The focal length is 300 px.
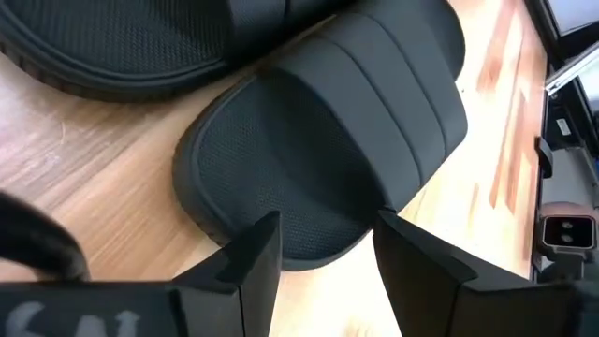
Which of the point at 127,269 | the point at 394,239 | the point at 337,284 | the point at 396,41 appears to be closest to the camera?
the point at 394,239

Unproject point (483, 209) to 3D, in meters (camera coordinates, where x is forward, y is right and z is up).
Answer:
(0.300, 0.181, -0.037)

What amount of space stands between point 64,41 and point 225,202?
0.070 meters

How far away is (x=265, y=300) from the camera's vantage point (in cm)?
7.7

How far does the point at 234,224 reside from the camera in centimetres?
11.4

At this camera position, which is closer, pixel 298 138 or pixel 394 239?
pixel 394 239

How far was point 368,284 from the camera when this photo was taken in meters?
0.185

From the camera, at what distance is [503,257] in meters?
0.309

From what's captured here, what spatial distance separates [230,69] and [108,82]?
5.1 centimetres

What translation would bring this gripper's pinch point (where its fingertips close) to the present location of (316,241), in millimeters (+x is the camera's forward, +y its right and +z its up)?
(20, -4, -11)

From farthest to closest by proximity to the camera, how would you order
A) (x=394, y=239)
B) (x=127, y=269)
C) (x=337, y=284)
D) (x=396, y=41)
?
(x=337, y=284), (x=396, y=41), (x=127, y=269), (x=394, y=239)

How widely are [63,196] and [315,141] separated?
93 mm

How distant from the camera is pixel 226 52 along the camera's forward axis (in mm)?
119

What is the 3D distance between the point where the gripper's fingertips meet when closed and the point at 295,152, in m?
0.036

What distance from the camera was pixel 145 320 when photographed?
1.43 inches

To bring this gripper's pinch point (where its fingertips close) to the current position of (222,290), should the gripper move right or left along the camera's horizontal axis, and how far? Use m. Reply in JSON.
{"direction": "left", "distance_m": 0.024}

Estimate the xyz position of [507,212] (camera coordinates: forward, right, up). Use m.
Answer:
(0.336, 0.231, -0.045)

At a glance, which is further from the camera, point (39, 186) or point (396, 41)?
point (396, 41)

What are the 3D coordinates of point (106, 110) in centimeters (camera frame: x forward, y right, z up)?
(11.4, -7.4, 2.3)

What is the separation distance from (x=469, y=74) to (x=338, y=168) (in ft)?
0.943

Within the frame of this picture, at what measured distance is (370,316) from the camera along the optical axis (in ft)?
0.596

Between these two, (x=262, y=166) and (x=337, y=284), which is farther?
(x=337, y=284)

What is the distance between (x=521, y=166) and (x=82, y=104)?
46.1 centimetres

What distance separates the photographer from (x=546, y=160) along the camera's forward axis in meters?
0.436

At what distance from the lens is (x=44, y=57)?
0.085 meters

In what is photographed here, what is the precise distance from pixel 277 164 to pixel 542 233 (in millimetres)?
390

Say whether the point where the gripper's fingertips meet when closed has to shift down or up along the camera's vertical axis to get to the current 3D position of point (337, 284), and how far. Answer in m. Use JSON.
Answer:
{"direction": "down", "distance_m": 0.044}
